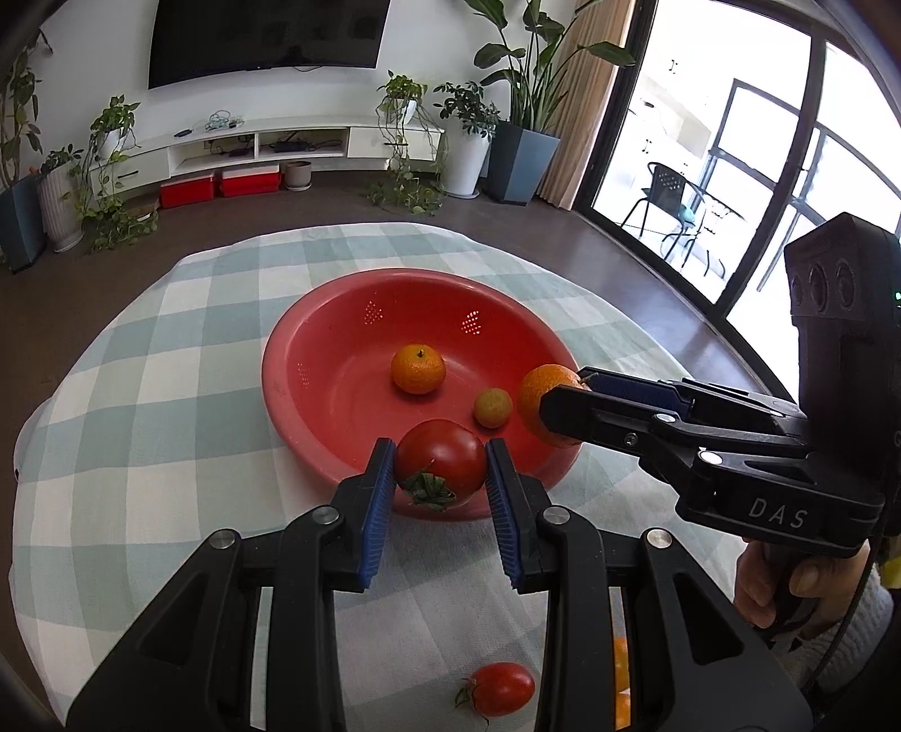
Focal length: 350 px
If you push the green-and-white checked cloth seen at <155, 448> toward the centre of the photo, on which side of it are you, left or right?
Left
If the image were cropped to keep only x < width / 2, would the part of the green-and-white checked cloth seen at <155, 448> be cut out?
No
Would the tangerine seen at <417, 367> need a longer hook than the red tomato seen at <439, 461> to pull it in to the camera?
Yes
If someone wrongly assumed the tangerine seen at <417, 367> and the red tomato seen at <439, 461> were equally far from the camera, would they underestimate or overestimate how big the tangerine seen at <417, 367> is compared with the red tomato seen at <439, 461>?
Underestimate
